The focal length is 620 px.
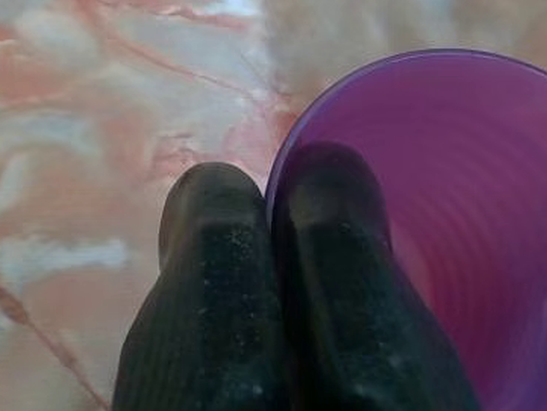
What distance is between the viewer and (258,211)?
3.25 inches

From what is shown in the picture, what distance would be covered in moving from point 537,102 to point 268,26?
118mm

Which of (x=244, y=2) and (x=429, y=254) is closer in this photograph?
(x=429, y=254)

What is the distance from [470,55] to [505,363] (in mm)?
69

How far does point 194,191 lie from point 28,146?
0.375 feet

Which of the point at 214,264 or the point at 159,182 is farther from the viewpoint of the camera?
the point at 159,182

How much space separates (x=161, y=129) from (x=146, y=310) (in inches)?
5.19

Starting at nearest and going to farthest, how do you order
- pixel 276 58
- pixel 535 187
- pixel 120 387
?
pixel 120 387
pixel 535 187
pixel 276 58

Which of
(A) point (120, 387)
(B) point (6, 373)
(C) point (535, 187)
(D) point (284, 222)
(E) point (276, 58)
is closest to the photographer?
(A) point (120, 387)

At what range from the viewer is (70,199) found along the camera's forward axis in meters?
0.180

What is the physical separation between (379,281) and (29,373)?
12.8 centimetres

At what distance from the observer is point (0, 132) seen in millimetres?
182

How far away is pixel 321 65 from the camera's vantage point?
8.35 inches

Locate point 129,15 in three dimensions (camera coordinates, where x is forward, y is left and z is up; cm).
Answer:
(20.4, 5.0, 6.6)

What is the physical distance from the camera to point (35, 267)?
0.172 meters

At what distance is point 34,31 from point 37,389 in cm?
11.4

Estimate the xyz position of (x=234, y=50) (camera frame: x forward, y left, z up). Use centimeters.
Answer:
(20.8, 1.4, 5.3)

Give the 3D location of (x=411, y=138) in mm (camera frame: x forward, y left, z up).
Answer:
(133, -29, 14)

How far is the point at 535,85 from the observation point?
0.114m

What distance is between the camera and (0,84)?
0.614 feet

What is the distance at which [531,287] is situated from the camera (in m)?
0.138

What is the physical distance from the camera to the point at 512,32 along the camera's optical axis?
23.4cm

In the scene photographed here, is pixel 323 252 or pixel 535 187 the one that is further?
pixel 535 187
